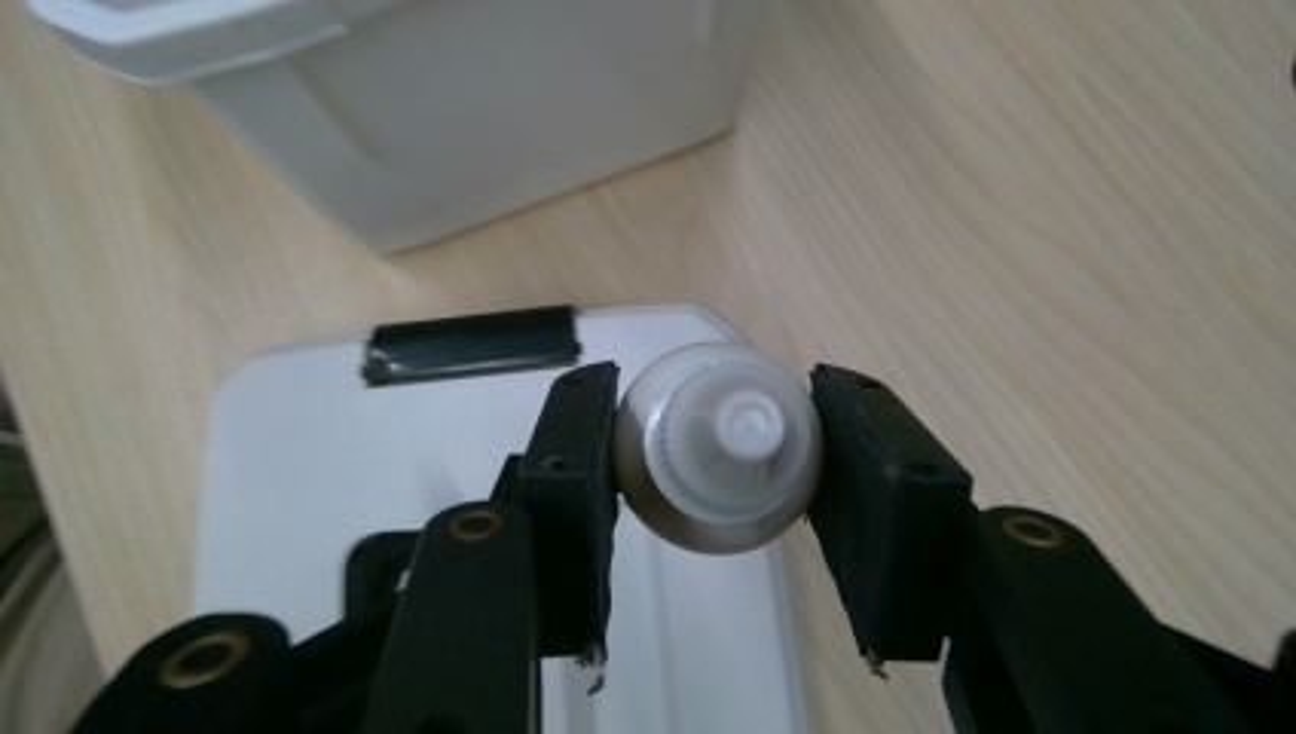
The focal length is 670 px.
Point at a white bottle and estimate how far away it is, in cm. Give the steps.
Pixel: (716, 448)
Opposite edges: (718, 344), (718, 552)
Span in pixels = 552 − 344 = 208 px
True span ≈ 2.8 cm
Depth = focal length × true span ÷ span in pixels = 670 × 2.8 ÷ 208 = 9.0 cm
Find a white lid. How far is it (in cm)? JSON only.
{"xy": [163, 41], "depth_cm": 12.8}
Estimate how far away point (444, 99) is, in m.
0.18
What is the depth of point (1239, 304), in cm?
24.9
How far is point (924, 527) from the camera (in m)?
0.07
